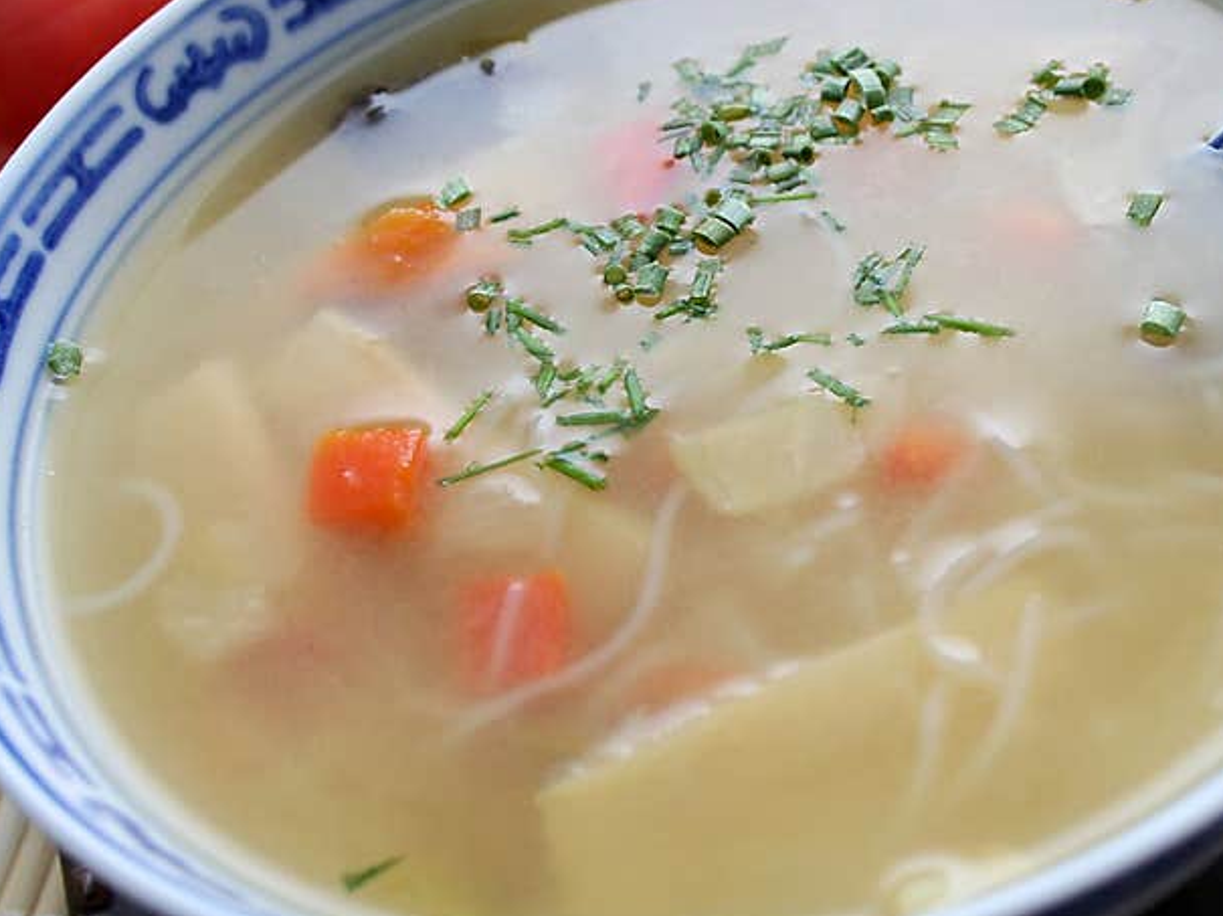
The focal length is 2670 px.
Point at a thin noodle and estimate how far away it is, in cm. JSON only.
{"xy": [605, 648], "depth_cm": 24.8}
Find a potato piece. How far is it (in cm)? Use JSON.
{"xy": [757, 787], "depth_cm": 23.4}
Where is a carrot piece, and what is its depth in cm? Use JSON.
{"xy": [514, 629], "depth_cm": 24.9}
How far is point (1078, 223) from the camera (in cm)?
27.1
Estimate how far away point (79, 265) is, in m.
0.278
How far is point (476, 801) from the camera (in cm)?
23.9
